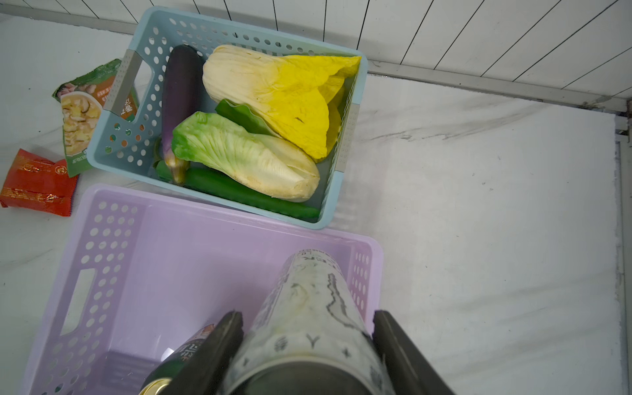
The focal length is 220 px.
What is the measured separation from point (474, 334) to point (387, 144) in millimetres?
269

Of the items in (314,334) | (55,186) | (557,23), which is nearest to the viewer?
(314,334)

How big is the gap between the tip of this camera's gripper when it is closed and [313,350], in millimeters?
39

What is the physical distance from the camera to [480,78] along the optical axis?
1.200 feet

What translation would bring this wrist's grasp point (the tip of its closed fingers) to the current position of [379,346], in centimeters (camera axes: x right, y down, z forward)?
(2.3, -0.5, -2.2)

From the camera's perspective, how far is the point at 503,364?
28.8 centimetres

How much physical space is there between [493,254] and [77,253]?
518mm

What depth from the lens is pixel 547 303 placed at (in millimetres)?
299

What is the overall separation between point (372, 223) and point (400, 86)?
8.21 inches

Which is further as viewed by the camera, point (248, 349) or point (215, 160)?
point (215, 160)

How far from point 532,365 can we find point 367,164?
0.33 meters

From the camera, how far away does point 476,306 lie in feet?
0.98

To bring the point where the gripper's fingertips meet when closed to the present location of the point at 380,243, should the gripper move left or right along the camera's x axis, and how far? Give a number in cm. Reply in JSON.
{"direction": "right", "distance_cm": 10.1}

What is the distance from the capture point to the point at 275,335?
63 millimetres

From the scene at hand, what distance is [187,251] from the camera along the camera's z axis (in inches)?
12.41

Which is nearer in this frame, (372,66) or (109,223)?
(109,223)

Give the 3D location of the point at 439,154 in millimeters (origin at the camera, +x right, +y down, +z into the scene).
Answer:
(197, -60, 334)

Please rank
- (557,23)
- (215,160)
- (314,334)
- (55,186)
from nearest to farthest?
(314,334), (215,160), (557,23), (55,186)

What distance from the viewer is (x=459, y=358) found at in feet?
0.95

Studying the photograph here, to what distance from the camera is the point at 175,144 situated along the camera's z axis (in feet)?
0.84

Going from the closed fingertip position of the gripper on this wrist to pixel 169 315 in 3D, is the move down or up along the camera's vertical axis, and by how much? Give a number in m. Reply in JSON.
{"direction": "down", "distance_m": 0.100}

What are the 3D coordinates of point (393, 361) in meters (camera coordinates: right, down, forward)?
(0.023, 0.042, 0.061)

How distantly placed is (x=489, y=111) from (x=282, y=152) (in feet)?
1.08

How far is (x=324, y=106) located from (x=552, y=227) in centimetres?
36.3

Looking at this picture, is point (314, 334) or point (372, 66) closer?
point (314, 334)

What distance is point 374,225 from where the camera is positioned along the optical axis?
318 millimetres

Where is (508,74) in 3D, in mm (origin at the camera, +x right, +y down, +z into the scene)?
(320, -184, 354)
